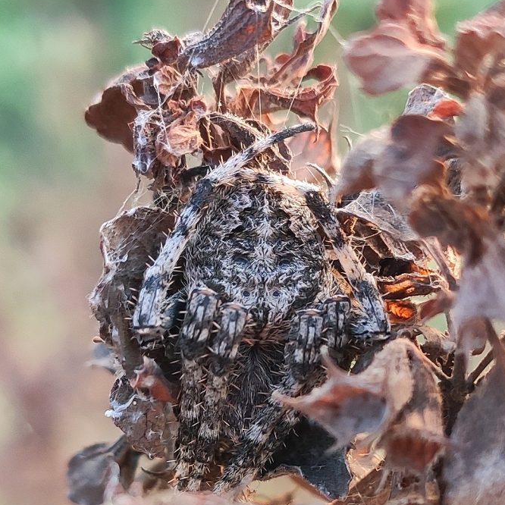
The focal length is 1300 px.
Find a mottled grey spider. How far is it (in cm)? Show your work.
Pixel: (253, 311)
Edge pixels: (218, 482), (292, 129)
Apparent size = √((292 − 218)² + (482 − 129)²) = 361 px
Real size ≈ 2.0 cm
Depth = focal length × real size ÷ apparent size = 1300 × 2.0 ÷ 361 = 7.2 cm
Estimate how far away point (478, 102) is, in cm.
6.0
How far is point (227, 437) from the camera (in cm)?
7.3
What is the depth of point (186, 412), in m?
0.07
